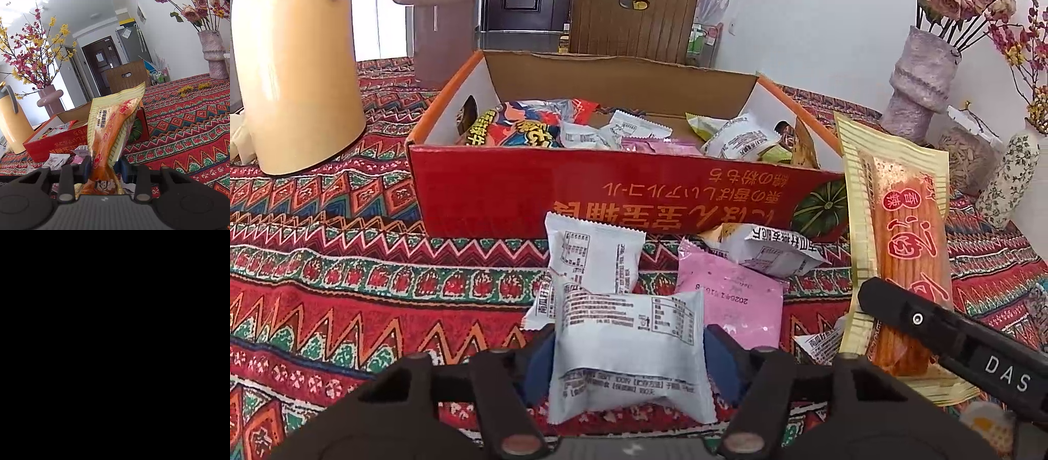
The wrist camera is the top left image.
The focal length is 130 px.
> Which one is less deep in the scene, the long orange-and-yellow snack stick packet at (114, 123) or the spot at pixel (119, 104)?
the long orange-and-yellow snack stick packet at (114, 123)
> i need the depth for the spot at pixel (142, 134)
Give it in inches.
9.8 in
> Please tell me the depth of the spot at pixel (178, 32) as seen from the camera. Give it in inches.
38.2 in
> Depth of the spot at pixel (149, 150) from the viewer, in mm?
226 mm
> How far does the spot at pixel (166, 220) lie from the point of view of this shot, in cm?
3.6 cm
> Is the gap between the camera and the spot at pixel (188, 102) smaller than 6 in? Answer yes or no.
no
